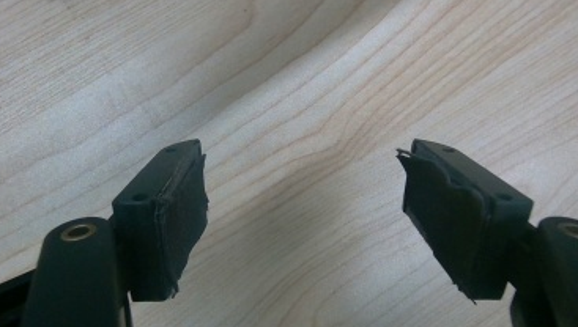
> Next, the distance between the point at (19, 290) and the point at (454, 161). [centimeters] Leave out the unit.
10.1
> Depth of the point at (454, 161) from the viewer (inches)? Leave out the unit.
3.5
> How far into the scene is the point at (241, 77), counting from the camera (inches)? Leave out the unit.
5.6
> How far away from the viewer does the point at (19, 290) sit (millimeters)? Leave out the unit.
63
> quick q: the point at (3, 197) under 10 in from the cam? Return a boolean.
True
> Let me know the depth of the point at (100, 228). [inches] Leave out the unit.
2.8
